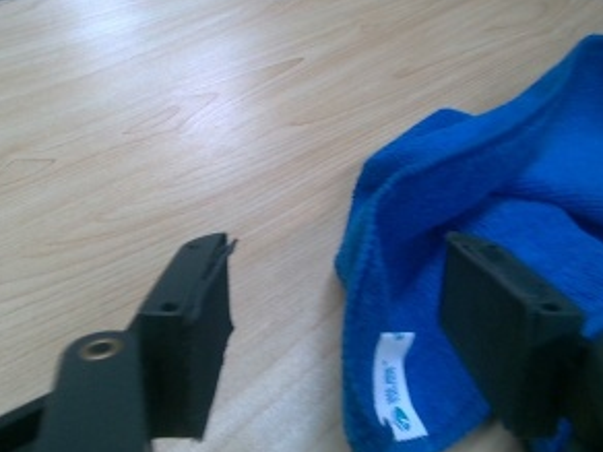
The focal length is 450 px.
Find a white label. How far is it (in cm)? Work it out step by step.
Position in the image: (393, 384)
Edges: (389, 332), (403, 441)
Size in the image = sqrt((403 - 389)^2 + (441 - 332)^2) = 110 px
Real size: about 3.6 cm
Distance from the camera = focal length * real size / size in the image = 450 * 3.6 / 110 = 14.7 cm
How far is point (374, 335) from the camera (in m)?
0.154
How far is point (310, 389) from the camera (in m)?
0.159
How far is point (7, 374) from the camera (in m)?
0.154
